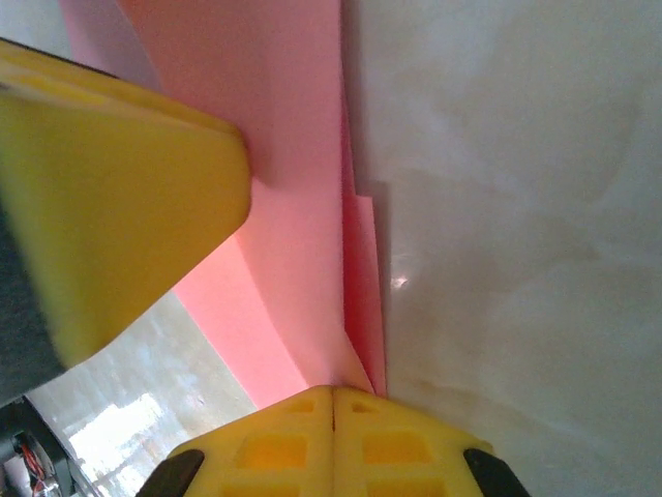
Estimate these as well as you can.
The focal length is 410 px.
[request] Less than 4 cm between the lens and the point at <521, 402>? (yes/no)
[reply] no
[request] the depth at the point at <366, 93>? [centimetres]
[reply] 6.6 cm
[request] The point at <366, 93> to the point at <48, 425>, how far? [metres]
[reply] 0.395 m
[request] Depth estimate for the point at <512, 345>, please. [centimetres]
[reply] 6.4 cm
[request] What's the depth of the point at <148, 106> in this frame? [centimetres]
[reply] 6.4 cm
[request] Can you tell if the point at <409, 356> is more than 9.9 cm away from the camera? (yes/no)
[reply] no
